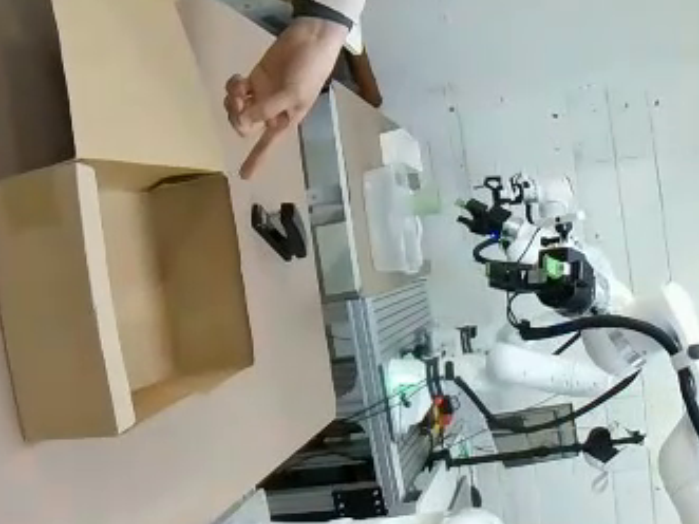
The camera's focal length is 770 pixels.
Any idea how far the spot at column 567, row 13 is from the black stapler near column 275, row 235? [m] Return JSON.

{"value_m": 2.68}

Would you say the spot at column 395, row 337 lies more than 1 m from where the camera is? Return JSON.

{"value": true}

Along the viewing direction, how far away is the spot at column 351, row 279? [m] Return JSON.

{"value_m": 2.04}

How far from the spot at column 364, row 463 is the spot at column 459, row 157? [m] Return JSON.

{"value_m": 1.59}

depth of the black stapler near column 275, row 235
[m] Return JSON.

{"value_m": 1.02}

